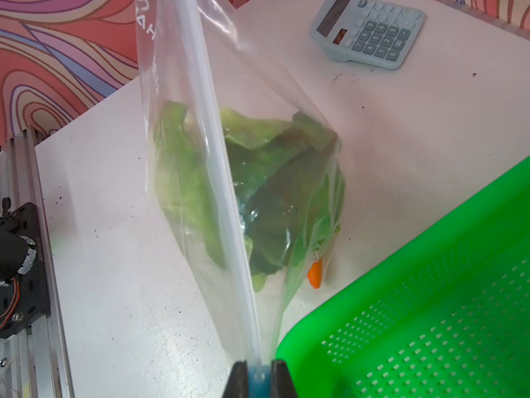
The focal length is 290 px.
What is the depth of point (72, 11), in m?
0.525
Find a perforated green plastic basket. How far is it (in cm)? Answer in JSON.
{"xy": [502, 351], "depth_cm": 24.5}
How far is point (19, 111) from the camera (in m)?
0.577
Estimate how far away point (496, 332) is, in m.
0.251
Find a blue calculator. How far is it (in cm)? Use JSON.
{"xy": [364, 30], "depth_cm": 44.0}
